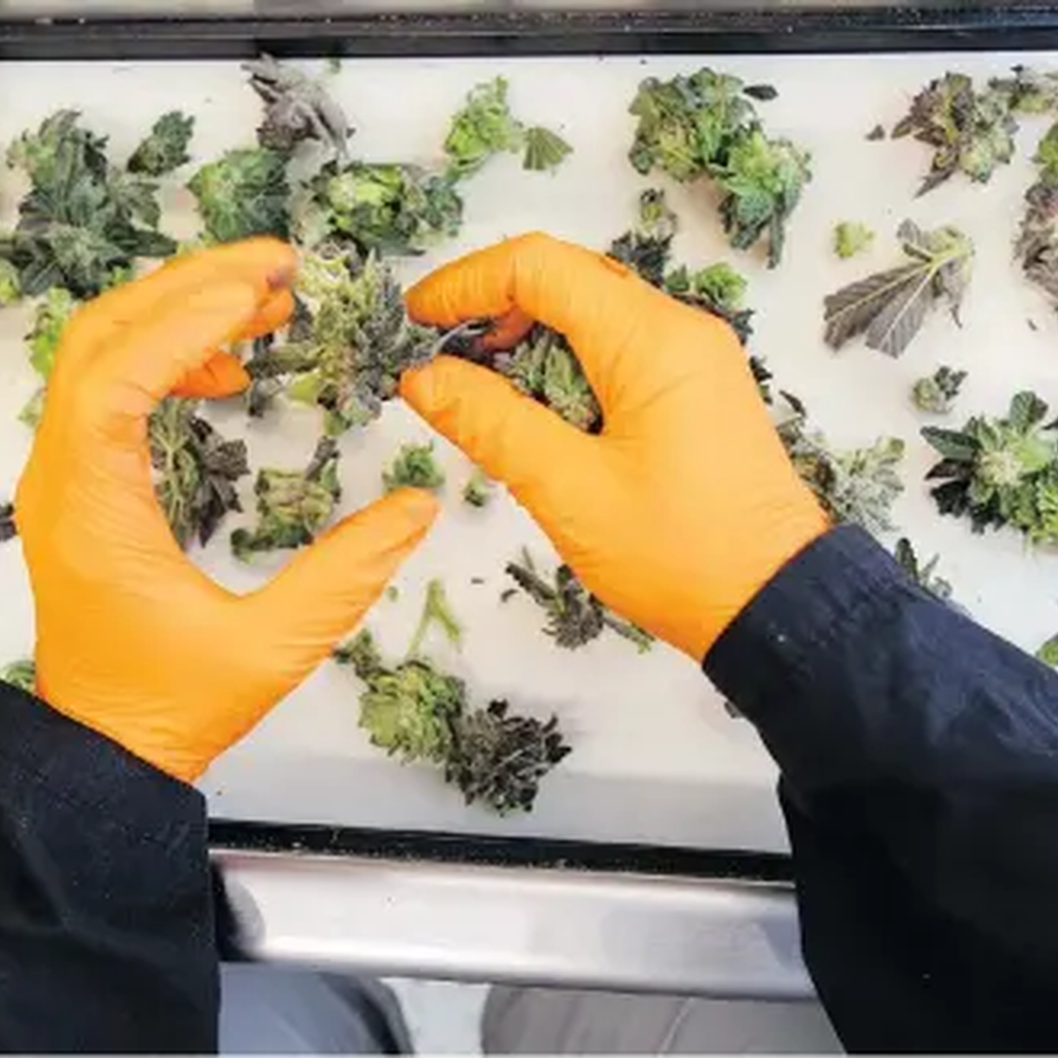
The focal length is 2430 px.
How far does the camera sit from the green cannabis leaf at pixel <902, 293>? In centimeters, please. 84.3
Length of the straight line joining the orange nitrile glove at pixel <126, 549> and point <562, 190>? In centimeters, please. 21.1
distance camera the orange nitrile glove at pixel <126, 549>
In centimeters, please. 77.6
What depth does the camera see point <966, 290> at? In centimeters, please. 85.2
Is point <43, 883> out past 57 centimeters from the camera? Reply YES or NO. YES.
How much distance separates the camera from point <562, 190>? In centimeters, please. 86.2
